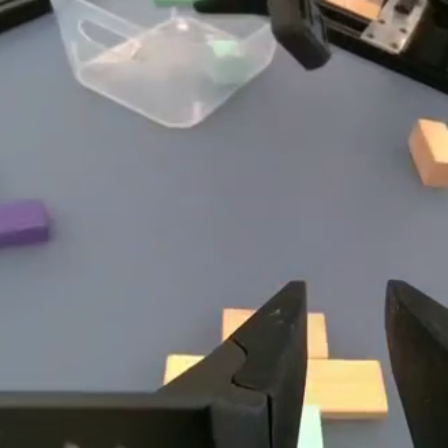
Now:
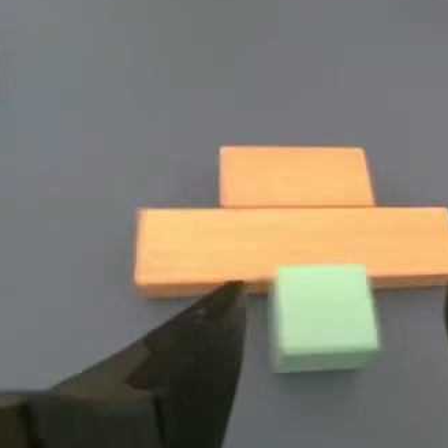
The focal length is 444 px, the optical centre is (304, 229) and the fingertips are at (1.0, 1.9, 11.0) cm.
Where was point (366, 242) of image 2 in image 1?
[321, 386]
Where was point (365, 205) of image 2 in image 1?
[321, 357]
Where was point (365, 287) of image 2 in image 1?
[319, 420]
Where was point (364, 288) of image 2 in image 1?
[318, 421]
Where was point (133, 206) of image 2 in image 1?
[161, 349]
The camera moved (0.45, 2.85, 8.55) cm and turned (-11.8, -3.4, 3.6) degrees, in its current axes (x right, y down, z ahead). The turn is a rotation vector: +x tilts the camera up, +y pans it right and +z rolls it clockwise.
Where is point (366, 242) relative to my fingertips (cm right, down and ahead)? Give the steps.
Match in image 1: (321, 386)
Lens distortion: small
Without the rotation = (321, 386) rotated by (11.8, 3.4, -3.6) degrees = (353, 287)
Parallax in y = 287 - 242 = 45 px
Pixels from centre = 287 - 229 = 58 px
Depth = (focal length * move down - pixels from centre * move ahead) / parallax = (444 * 2.85 - 58 * 8.55) / 45 = (1265.4 - 495.9) / 45 = 769.5 / 45 = 17.1 cm
Right of the camera = (x - centre x) * depth / focal length = (366 - 304) * 17.1 / 444 = 2.4 cm
Down from the camera = (y - centre y) * depth / focal length = (242 - 229) * 17.1 / 444 = 0.5 cm
Offset = (right, down, depth) - fingertips = (2.4, 0.5, 17.1) - (1.0, 1.9, 11.0) = (1.4, -1.4, 6.1) cm
Between the fingers? no
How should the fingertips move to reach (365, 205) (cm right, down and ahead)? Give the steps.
Match in image 1: (321, 357)
Lens distortion: small
Without the rotation = (321, 357) rotated by (11.8, 3.4, -3.6) degrees = (351, 261)
Parallax in y = 261 - 205 = 56 px
Pixels from centre = 261 - 229 = 32 px
Depth = (focal length * move down - pixels from centre * move ahead) / parallax = (444 * 2.85 - 32 * 8.55) / 56 = (1265.4 - 273.6) / 56 = 991.8 / 56 = 17.7 cm
Right of the camera = (x - centre x) * depth / focal length = (365 - 304) * 17.7 / 444 = 2.4 cm
Down from the camera = (y - centre y) * depth / focal length = (205 - 229) * 17.7 / 444 = -1.0 cm
Offset = (right, down, depth) - fingertips = (2.4, -1.0, 17.7) - (1.0, 1.9, 11.0) = (1.4, -2.9, 6.7) cm
Between the fingers? no
